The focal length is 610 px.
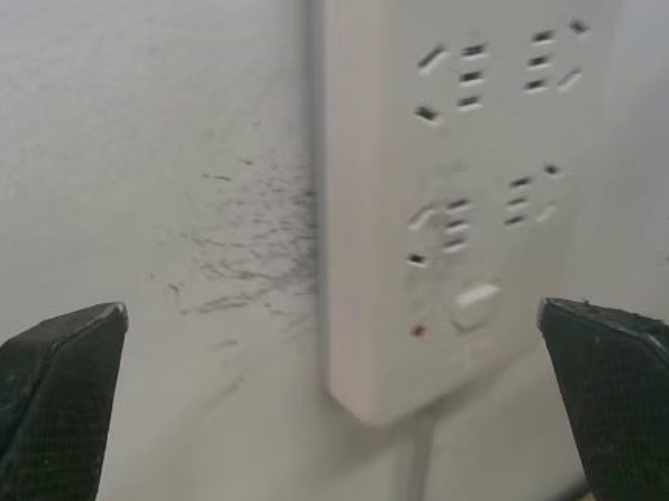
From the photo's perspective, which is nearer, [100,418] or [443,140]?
[100,418]

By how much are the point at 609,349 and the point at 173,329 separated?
113 mm

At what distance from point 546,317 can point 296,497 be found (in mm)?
148

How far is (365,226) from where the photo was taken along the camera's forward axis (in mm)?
159

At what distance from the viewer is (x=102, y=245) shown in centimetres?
14.6

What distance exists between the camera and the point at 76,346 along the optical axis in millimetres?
76

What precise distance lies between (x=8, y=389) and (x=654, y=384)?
7.6cm

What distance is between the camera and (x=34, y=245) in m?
0.137

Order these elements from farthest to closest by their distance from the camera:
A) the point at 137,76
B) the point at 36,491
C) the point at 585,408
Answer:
the point at 137,76 > the point at 585,408 > the point at 36,491

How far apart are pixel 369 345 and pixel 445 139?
2.35 inches

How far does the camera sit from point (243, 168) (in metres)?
0.159

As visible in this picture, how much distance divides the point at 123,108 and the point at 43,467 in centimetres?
9.4

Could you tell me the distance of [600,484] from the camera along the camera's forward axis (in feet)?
0.278

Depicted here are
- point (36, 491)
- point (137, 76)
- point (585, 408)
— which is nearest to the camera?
point (36, 491)

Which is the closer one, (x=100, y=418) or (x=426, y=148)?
(x=100, y=418)

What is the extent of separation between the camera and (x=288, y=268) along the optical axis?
0.178 m

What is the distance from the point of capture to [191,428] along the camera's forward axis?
7.00 inches

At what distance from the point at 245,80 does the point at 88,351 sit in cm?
9.0

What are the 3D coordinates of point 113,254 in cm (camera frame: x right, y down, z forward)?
(-5.5, 0.1, 14.8)

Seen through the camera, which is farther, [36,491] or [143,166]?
[143,166]

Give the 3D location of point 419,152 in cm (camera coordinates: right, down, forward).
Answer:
(2.1, -2.4, 15.3)

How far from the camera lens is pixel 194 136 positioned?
14.9cm

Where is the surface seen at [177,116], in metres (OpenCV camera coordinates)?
(-0.038, -0.032, 0.145)
